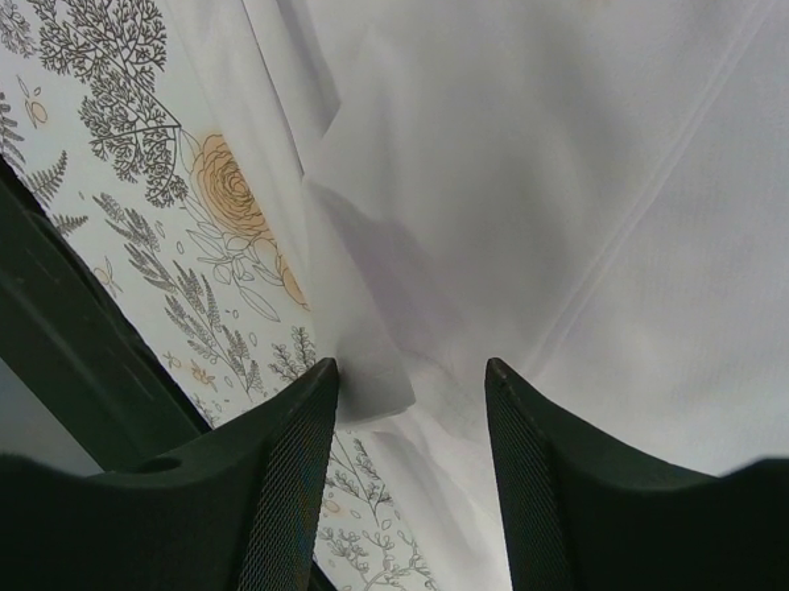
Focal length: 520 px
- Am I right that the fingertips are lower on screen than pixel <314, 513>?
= no
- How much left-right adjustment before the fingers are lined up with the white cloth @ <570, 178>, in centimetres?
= 4.3 to the right
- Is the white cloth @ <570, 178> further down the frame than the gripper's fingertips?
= no
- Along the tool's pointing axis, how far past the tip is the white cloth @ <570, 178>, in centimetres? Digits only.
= 3.5
